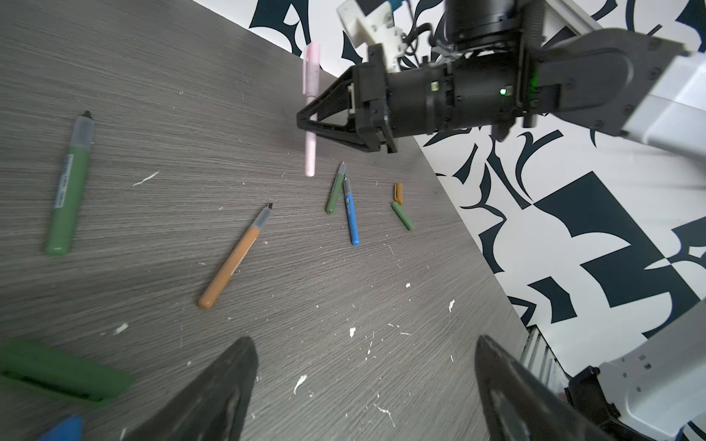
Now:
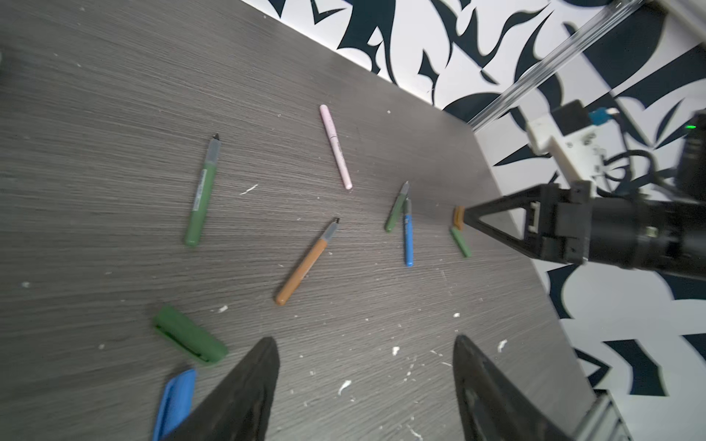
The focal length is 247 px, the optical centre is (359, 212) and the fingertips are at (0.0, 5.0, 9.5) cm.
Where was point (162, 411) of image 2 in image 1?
out of view
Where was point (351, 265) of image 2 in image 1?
[292, 252]
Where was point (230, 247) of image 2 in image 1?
[124, 251]
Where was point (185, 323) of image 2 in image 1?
[56, 359]
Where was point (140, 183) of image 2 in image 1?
out of view
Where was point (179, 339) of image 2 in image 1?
[47, 382]
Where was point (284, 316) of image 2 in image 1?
[213, 322]
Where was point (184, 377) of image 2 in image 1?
[61, 431]
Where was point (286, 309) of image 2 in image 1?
[216, 313]
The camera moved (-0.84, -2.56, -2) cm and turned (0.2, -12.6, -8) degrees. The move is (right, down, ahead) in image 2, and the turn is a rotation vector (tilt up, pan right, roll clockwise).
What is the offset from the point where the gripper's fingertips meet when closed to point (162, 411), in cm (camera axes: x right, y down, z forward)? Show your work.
Match in image 1: out of view, so can't triangulate
Estimated depth ≈ 16.5 cm
Right of the camera ≈ -13.3 cm
Down from the camera ≈ 12.5 cm
Offset = (right, down, depth) - fingertips = (-13.3, 12.5, 16.5) - (0.0, 5.0, 9.5) = (-13.3, 7.5, 7.0) cm
Between the fingers? no
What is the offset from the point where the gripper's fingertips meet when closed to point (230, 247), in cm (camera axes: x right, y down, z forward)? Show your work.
Match in image 1: (124, 251)
Lens distortion: small
With the camera's turn undone = (124, 251) rotated by (-0.2, 12.6, 8) degrees = (208, 221)
Shift in y = 221 - 247 = -26 px
Pixels from centre = 221 - 212 = 9 px
Depth = (focal length × move down - pixels from centre × move ahead) / shift = (247 × (-2.56) - 9 × (-2)) / (-26) = (-632.32 - (-18)) / (-26) = -614.32 / (-26) = 23.6 cm
Right of the camera ≈ -12.4 cm
Down from the camera ≈ 3.2 cm
Offset = (right, down, depth) - fingertips = (-12.4, 3.2, 23.6) - (0.0, 5.0, 9.5) = (-12.4, -1.8, 14.1) cm
Between the fingers? no
